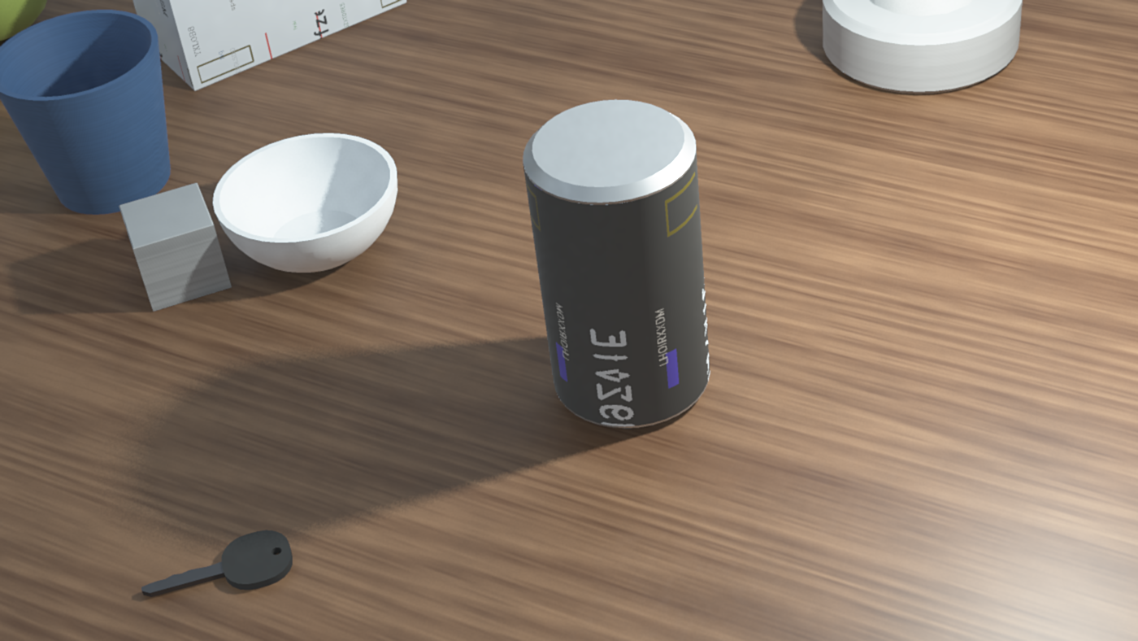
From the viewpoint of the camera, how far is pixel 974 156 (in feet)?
2.74

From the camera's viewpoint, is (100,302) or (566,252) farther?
(100,302)

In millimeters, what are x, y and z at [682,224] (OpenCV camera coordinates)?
(43, -36, 658)

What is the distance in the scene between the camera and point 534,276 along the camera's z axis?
2.620ft

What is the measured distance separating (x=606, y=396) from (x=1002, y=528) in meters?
0.16

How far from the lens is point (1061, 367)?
71.8cm

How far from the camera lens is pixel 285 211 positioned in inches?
33.26

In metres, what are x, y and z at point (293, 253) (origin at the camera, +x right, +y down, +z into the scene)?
(-0.124, -0.030, 0.783)

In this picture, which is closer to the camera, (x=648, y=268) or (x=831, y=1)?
(x=648, y=268)

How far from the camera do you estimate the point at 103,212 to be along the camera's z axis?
870 mm

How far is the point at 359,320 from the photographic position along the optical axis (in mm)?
786

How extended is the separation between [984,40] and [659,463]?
1.009 ft

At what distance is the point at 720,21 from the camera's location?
954 mm

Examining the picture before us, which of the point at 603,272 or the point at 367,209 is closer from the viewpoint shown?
the point at 603,272

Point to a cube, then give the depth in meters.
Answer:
[175,246], 0.790 meters

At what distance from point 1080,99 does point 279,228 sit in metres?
0.40

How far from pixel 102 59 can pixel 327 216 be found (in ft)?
0.50

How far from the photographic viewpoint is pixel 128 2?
40.89 inches

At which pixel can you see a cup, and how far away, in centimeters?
[97,125], 82.9 centimeters
